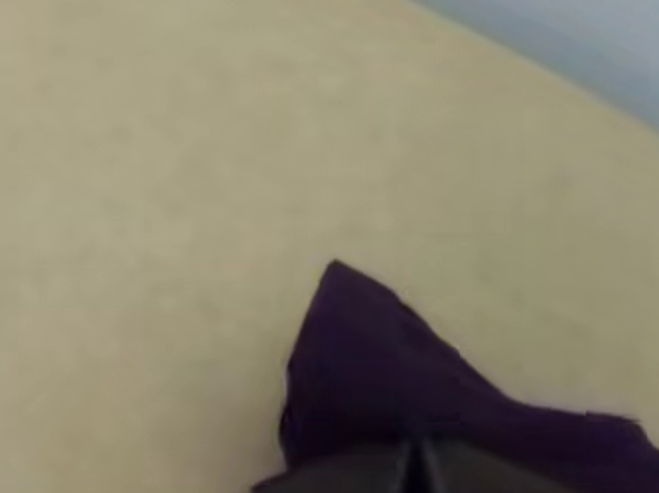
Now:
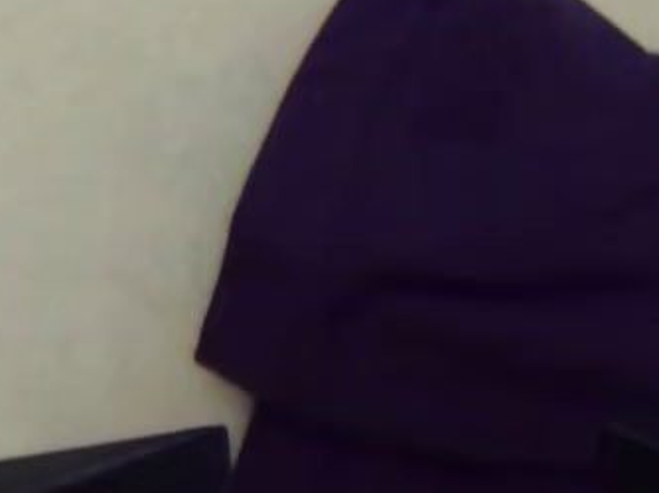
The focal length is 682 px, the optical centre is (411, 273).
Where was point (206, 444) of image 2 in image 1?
on the gripper
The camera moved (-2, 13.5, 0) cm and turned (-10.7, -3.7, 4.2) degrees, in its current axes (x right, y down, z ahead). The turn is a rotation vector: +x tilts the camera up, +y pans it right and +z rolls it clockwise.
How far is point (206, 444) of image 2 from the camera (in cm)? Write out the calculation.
In image 1: it moves with the camera, so can't triangulate
Depth ≈ 9.8 cm
